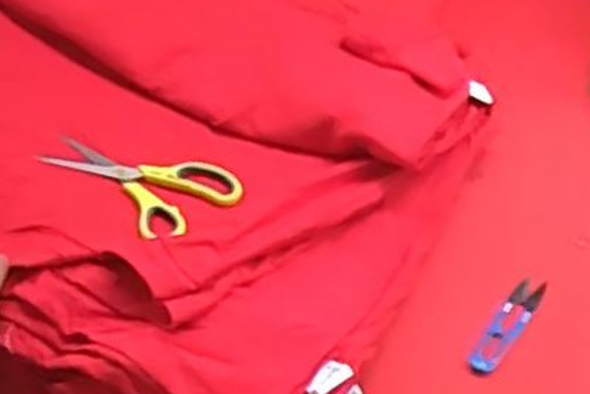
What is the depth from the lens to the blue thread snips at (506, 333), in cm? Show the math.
Edge pixels: (543, 281), (477, 376)
Actual size across the view ~ 9.3 cm
Size in pixels = sqrt((543 - 477)**2 + (376 - 281)**2) = 116 px
Focal length ~ 940 px
Distance = focal length * actual size / size in pixels = 940 * 9.3 / 116 = 75.4 cm
